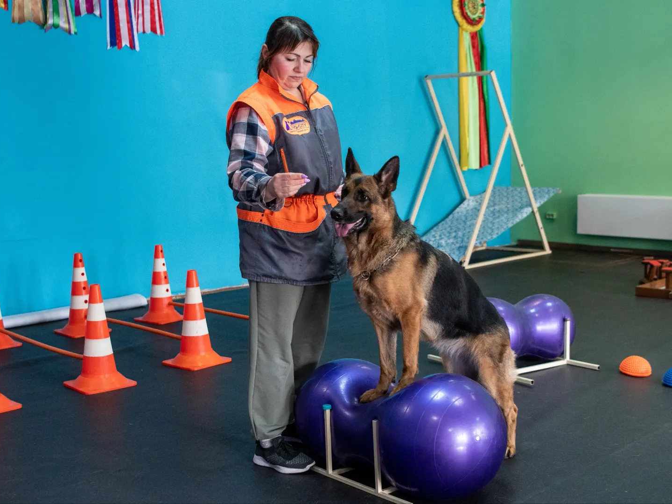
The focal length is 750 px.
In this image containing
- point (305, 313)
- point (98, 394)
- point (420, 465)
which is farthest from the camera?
point (98, 394)

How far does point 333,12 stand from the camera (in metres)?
7.03

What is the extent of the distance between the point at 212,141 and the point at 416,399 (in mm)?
4517

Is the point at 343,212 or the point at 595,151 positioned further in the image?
the point at 595,151

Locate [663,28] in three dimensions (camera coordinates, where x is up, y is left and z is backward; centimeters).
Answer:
(222, -325, -735)

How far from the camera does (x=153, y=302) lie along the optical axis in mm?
5337

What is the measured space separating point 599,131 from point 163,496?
672 centimetres

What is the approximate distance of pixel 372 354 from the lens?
4.27 metres

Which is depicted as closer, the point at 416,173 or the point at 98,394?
the point at 98,394

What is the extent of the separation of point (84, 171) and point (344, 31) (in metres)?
2.83

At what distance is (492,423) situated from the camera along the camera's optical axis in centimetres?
234

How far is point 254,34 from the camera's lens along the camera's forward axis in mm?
6526

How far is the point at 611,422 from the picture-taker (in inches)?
122

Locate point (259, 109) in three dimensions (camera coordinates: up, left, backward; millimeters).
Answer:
(451, 241, -2404)

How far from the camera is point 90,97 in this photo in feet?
18.8

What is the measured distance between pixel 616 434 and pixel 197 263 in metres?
4.22

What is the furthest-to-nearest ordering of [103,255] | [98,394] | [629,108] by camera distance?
[629,108]
[103,255]
[98,394]

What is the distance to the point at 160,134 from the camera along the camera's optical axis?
241 inches

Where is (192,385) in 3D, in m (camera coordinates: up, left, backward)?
(-0.68, 0.73, -3.85)

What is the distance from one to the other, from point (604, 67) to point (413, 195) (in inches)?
95.7

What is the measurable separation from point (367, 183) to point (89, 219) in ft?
12.8

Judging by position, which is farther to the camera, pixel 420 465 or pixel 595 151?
pixel 595 151

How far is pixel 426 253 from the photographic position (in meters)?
2.66
